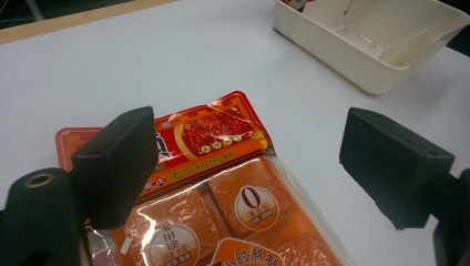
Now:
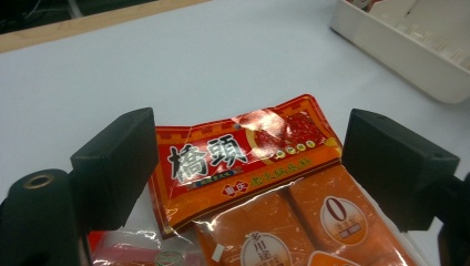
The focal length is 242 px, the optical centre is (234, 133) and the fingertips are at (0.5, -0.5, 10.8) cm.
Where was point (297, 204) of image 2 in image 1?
[213, 195]
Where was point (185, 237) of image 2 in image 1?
[99, 233]
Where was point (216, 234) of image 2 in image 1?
[127, 228]
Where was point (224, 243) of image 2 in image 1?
[133, 236]
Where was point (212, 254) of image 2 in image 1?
[121, 247]
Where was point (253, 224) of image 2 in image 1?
[165, 216]
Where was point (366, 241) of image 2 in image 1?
[276, 225]
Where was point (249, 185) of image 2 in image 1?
[168, 180]
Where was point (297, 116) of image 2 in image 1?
[228, 113]
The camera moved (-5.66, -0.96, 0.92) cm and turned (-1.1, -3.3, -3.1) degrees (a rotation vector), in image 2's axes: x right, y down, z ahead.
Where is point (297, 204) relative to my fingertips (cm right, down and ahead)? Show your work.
Same point in image 1: (213, 195)
Lens distortion: small
With the camera's turn undone = (213, 195) rotated by (1.1, 3.3, 3.1) degrees = (224, 189)
Parallax in x = 224 - 297 = -73 px
Pixels from centre = 224 - 234 = -10 px
Depth = (focal length * move right - pixels from centre * move ahead) / parallax = (242 * (-5.66) - (-10) * 0.92) / (-73) = (-1369.72 - (-9.2)) / (-73) = -1360.52 / (-73) = 18.6 cm
Right of the camera = (x - centre x) * depth / focal length = (297 - 234) * 18.6 / 242 = 4.8 cm
Down from the camera = (y - centre y) * depth / focal length = (204 - 133) * 18.6 / 242 = 5.5 cm
From the fingertips = (right, down, depth) - fingertips = (4.8, 5.5, 18.6) - (0.5, -0.5, 10.8) = (4.3, 6.0, 7.8) cm
Between the fingers? no
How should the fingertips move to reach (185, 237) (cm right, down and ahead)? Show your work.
Same point in image 1: (99, 233)
Lens distortion: small
With the camera's turn undone = (99, 233) rotated by (1.1, 3.3, 3.1) degrees = (113, 218)
Parallax in x = 113 - 185 = -72 px
Pixels from centre = 113 - 234 = -121 px
Depth = (focal length * move right - pixels from centre * move ahead) / parallax = (242 * (-5.66) - (-121) * 0.92) / (-72) = (-1369.72 - (-111.32)) / (-72) = -1258.4 / (-72) = 17.5 cm
Right of the camera = (x - centre x) * depth / focal length = (185 - 234) * 17.5 / 242 = -3.5 cm
Down from the camera = (y - centre y) * depth / focal length = (237 - 133) * 17.5 / 242 = 7.5 cm
From the fingertips = (right, down, depth) - fingertips = (-3.5, 7.5, 17.5) - (0.5, -0.5, 10.8) = (-4.0, 8.0, 6.7) cm
Between the fingers? no
